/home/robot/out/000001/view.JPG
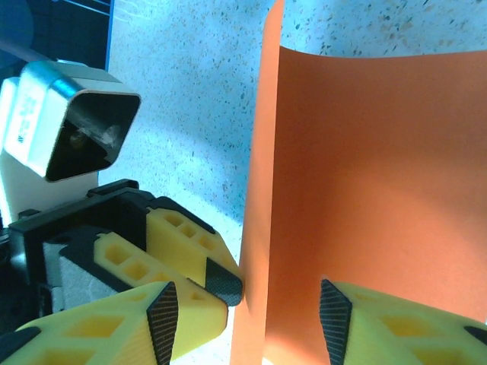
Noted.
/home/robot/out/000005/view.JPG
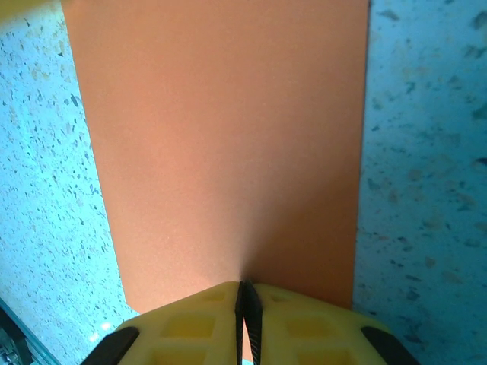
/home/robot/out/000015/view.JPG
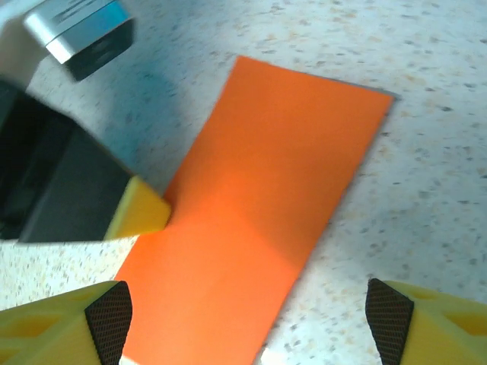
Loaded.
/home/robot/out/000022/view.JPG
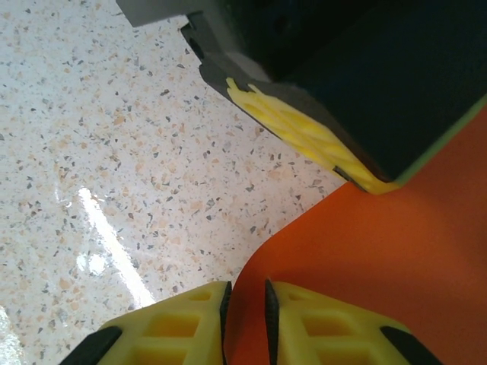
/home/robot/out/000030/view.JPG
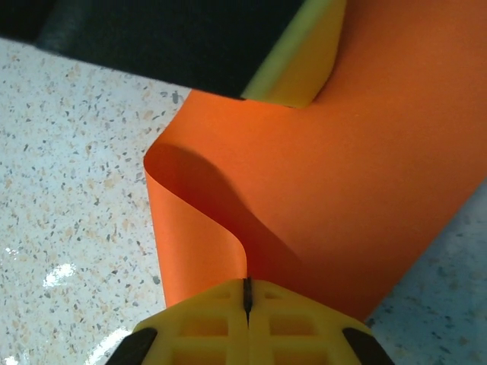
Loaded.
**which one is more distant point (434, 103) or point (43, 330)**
point (43, 330)

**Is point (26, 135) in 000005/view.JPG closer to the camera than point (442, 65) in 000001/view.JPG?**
No.

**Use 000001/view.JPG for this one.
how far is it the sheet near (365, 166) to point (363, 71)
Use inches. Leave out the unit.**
1.8

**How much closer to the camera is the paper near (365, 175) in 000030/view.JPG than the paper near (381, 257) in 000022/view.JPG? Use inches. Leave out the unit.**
1.1

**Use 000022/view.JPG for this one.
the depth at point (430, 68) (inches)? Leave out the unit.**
2.2

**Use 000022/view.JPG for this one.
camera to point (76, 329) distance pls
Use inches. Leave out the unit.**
4.9

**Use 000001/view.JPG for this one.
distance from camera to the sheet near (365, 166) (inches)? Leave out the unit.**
5.6

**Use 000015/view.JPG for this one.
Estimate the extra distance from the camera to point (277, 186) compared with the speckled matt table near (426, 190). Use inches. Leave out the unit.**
1.2

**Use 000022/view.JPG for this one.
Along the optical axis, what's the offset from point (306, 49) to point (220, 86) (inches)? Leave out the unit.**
1.3

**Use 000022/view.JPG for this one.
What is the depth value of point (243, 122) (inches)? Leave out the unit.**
5.1

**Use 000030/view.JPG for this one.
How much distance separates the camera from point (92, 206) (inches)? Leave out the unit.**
5.4

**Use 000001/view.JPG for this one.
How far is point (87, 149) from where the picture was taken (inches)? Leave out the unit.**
5.3

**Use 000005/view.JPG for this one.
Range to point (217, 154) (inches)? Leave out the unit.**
3.1

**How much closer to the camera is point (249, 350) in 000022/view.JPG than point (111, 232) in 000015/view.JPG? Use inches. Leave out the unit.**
1.2

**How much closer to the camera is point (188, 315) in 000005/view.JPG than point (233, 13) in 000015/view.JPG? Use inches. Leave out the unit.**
4.7

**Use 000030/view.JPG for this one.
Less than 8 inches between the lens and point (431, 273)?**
Yes.

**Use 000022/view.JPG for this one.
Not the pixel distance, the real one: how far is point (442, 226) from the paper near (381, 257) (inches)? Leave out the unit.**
1.0

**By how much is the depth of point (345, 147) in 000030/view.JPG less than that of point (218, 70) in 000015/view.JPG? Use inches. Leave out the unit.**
3.8

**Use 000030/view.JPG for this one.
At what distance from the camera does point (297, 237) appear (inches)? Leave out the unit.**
3.8

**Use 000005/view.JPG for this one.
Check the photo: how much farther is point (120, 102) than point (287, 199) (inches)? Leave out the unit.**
0.9

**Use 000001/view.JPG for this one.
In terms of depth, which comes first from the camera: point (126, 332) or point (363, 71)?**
point (126, 332)

